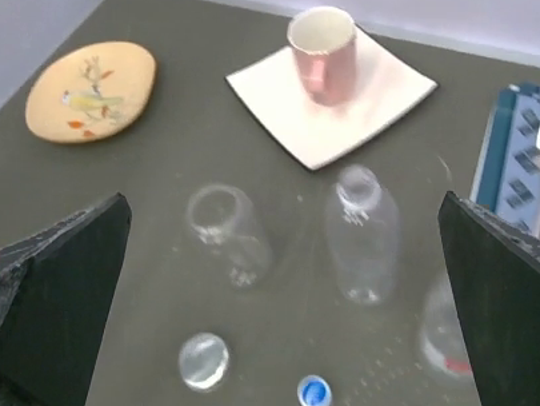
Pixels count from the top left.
Q: remaining TCP advance to the bottle at pixel x=364, y=230, in mm?
A: 131mm
Q: remaining TCP advance to the blue cap at pixel x=314, y=390, in mm?
A: 51mm
Q: lateral offset of the blue cap at pixel x=314, y=390 from the end effector's fingertips. In mm, please.
A: right: 20mm
